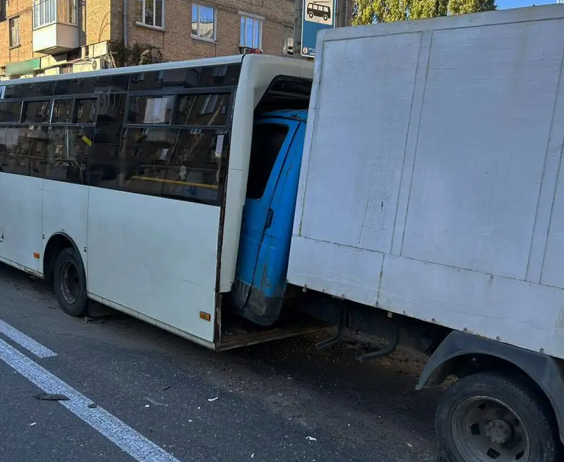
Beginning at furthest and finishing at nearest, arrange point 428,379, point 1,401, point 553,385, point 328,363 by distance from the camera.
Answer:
point 328,363
point 1,401
point 428,379
point 553,385

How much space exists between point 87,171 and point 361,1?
24866mm

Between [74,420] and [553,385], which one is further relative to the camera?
[74,420]

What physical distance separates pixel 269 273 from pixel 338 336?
0.73 m

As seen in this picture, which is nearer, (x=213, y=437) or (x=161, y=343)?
(x=213, y=437)

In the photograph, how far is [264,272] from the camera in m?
4.56

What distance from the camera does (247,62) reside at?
4541mm

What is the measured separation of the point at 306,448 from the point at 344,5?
28598 mm

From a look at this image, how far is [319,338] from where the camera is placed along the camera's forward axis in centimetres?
644

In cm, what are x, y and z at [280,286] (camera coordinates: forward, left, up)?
(452, 1, -44)

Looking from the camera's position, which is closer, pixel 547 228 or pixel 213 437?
pixel 547 228

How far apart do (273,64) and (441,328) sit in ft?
8.06

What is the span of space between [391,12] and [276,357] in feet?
78.5

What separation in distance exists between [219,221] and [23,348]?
2511mm

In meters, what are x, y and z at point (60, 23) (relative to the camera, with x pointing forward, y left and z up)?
(22.69, 8.77, 8.20)

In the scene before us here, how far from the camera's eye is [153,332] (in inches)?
248

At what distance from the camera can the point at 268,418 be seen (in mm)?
4326

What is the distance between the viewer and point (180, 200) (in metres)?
5.03

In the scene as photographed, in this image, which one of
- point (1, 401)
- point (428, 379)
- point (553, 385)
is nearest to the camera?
point (553, 385)

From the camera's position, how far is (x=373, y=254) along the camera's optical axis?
147 inches

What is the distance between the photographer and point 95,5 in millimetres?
22459

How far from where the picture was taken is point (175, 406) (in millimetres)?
4439

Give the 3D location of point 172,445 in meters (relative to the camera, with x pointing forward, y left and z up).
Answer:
(3.80, 0.73, -1.44)
